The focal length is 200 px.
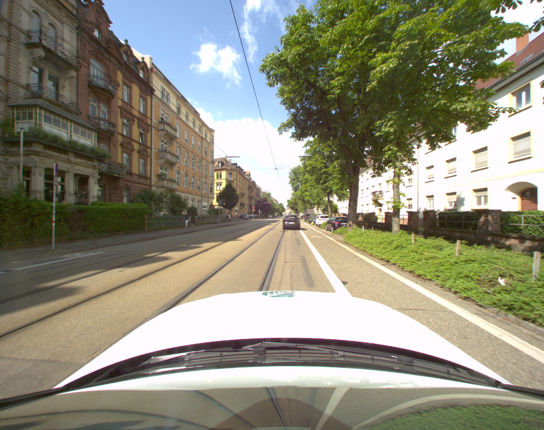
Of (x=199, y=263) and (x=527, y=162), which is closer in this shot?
(x=199, y=263)

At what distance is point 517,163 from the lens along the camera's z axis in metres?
12.9

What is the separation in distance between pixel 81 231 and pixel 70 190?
5414mm

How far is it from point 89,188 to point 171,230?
22.2 feet

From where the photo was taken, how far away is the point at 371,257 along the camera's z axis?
7.43 m

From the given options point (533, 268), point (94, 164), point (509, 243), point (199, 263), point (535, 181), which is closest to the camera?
point (533, 268)

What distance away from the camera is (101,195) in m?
19.5

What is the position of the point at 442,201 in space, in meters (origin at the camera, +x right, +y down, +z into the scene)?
(15.81, -1.15, 19.33)

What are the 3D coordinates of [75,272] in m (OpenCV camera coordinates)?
(-5.19, 1.51, 5.28)

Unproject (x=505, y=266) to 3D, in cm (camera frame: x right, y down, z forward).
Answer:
(429, 97, 380)

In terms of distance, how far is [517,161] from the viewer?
12.9 m

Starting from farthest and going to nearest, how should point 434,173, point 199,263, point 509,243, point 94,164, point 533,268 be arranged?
point 434,173, point 94,164, point 509,243, point 199,263, point 533,268

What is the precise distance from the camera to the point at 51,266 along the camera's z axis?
5935 mm

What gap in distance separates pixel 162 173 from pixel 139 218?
1318 cm

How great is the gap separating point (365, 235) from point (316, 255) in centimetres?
355

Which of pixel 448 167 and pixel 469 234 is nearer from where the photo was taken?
pixel 469 234

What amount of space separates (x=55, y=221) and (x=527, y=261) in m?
14.8

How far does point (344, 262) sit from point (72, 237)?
45.3 ft

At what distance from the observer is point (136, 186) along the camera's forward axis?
2340 centimetres

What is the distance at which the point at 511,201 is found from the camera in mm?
13560

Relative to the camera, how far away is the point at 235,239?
12297 mm

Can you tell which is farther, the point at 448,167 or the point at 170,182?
the point at 170,182

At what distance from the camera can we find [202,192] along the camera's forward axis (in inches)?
1600
